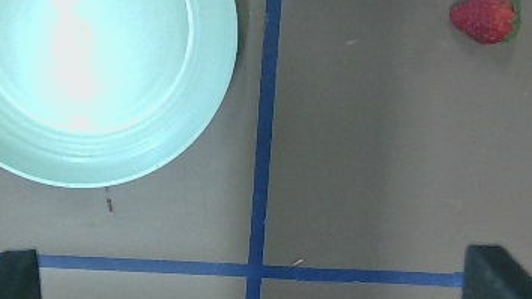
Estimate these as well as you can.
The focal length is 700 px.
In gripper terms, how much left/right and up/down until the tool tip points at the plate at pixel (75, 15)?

9.6 cm to the left and 2.7 cm up

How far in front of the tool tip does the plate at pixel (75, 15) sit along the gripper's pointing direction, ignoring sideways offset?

29.0 cm

